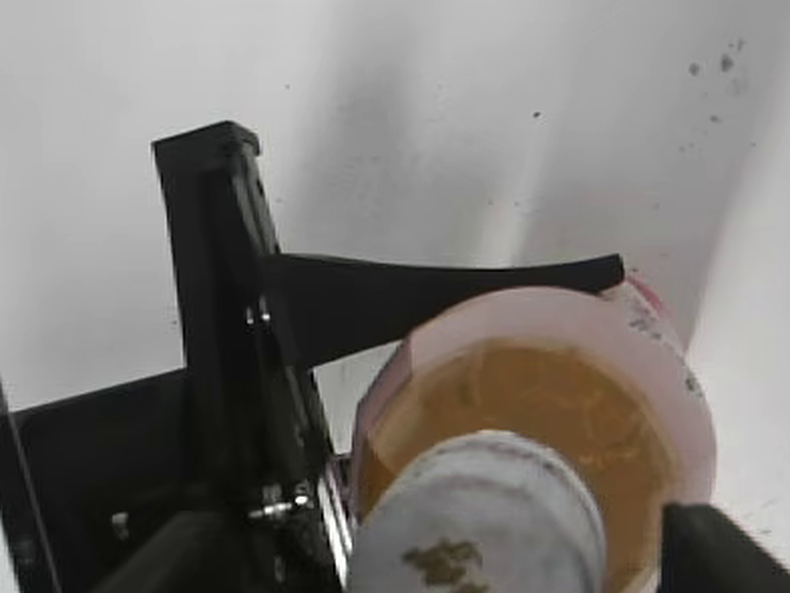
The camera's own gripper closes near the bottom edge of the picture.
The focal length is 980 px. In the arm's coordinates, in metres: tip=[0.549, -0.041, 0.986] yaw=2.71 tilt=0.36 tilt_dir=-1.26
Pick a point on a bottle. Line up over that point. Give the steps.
Bottle: at (523, 405)
Going straight down, the gripper lands at: (445, 584)
Gap right in the picture ≈ 0.005 m
Gap up in the picture ≈ 0.018 m
Picture right, in the arm's axes = (cos(yaw), sin(yaw)) = (cos(2.71), sin(2.71)) = (-0.908, 0.418)
Picture up, in the arm's axes = (-sin(yaw), cos(yaw)) = (-0.418, -0.908)
Move = gap right × picture right + gap up × picture up = 0.005 × (-0.908, 0.418) + 0.018 × (-0.418, -0.908) = (-0.012, -0.014) m
New position = tip + move = (0.549, -0.041) + (-0.012, -0.014) = (0.537, -0.055) m
Length of the move = √((-0.012)² + (-0.014)²) = 0.018 m
Lined up already (within 0.02 m)? 0.018 < 0.02, so yes
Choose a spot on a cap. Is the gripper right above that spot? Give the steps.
Cap: at (479, 555)
Going straight down, the gripper lands at: (445, 584)
Gap right in the picture ≈ 0.007 m
Gap up in the picture ≈ 0.009 m
Picture right, in the arm's axes = (cos(yaw), sin(yaw)) = (cos(2.71), sin(2.71)) = (-0.908, 0.418)
Picture up, in the arm's axes = (-sin(yaw), cos(yaw)) = (-0.418, -0.908)
Move = gap right × picture right + gap up × picture up = 0.007 × (-0.908, 0.418) + 0.009 × (-0.418, -0.908) = (-0.010, -0.005) m
New position = tip + move = (0.549, -0.041) + (-0.010, -0.005) = (0.539, -0.046) m
Length of the move = √((-0.010)² + (-0.005)²) = 0.011 m
Lined up (within 0.02 m)? 0.011 < 0.02, so yes
